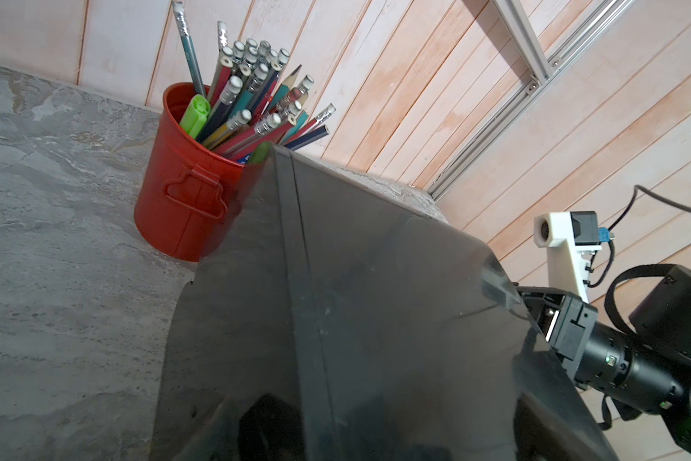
[request] What lateral and vertical jog brings the TCP onto the line toward the red pencil cup?
A) right: 13.5 cm; up: 1.7 cm
B) left: 13.5 cm; up: 1.7 cm
[reply] B)
[request] What lateral and vertical jog brings the TCP onto the line toward the green marker at (192, 122)?
A) right: 12.1 cm; up: 6.2 cm
B) left: 12.1 cm; up: 6.2 cm
C) right: 12.1 cm; down: 6.2 cm
D) left: 12.1 cm; down: 6.2 cm
[reply] B)
[request] How far forward of the tool tip is the green marker at (192, 122), along the tool axis?
A) 62.3 cm
B) 14.9 cm
C) 24.0 cm
D) 38.7 cm
[reply] B)
[request] How far must I push the gripper forward so the fingertips line up with the red pencil cup?
A) 32.2 cm
B) 15.6 cm
[reply] B)
